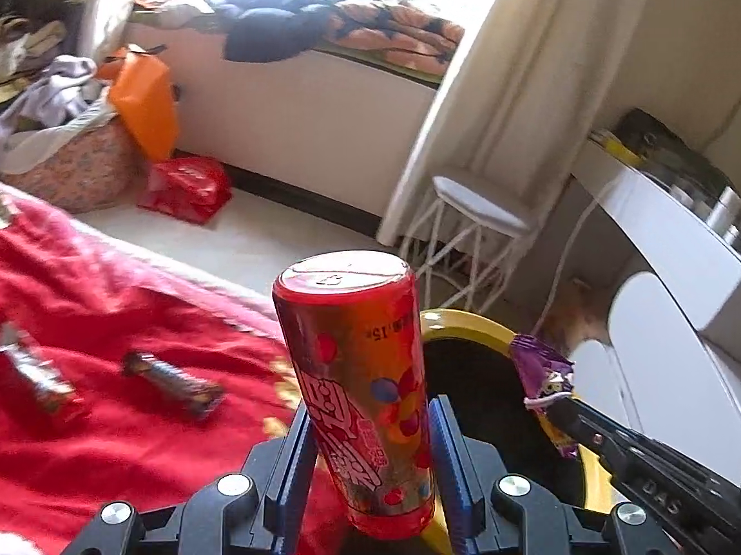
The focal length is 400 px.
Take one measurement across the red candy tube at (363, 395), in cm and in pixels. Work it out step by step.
True size ≈ 3.0 cm
Opposite edges: (304, 402), (424, 389)
Size in the image = √((424 − 304)² + (402 − 389)²) = 121 px
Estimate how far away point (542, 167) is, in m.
1.207
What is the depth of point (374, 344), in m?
0.084
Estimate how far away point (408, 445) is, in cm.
10.1
